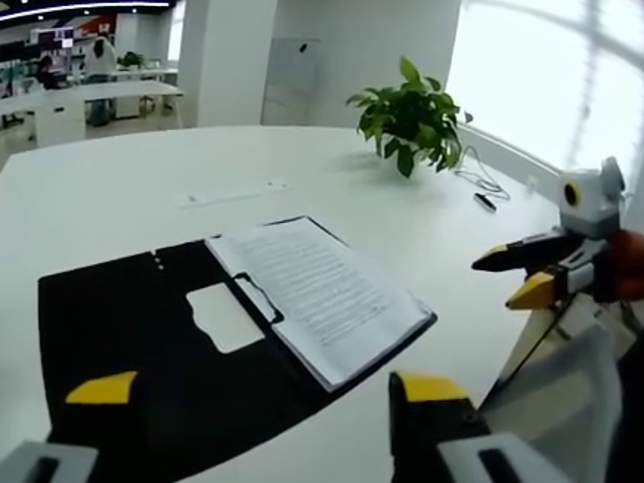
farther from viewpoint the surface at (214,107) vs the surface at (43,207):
the surface at (214,107)
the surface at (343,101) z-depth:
296 centimetres
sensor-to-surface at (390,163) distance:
114 centimetres
